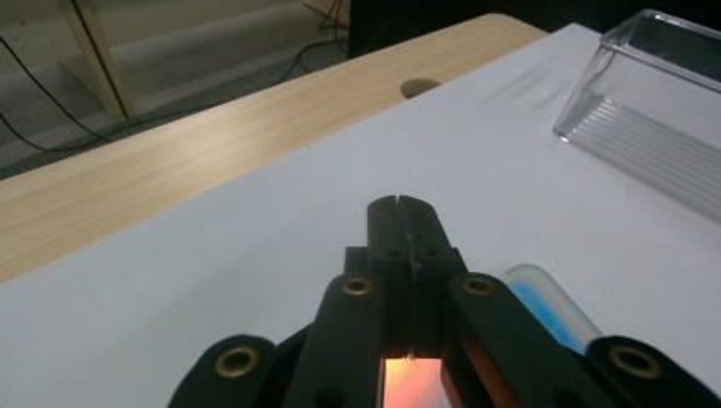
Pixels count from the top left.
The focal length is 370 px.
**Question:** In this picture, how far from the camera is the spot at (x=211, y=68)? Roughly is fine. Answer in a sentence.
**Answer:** The distance between the lens and the spot at (x=211, y=68) is 62 inches.

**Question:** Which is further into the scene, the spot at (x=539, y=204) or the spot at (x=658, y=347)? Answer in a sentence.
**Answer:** Comparing how far the spot at (x=539, y=204) and the spot at (x=658, y=347) are from the camera, the farther is the spot at (x=539, y=204).

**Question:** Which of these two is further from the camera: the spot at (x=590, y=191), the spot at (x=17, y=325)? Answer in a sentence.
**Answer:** Seen from the camera, of the spot at (x=590, y=191) and the spot at (x=17, y=325) the further one is the spot at (x=590, y=191).

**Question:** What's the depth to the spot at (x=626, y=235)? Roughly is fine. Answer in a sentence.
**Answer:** The distance between the lens and the spot at (x=626, y=235) is 9 inches.

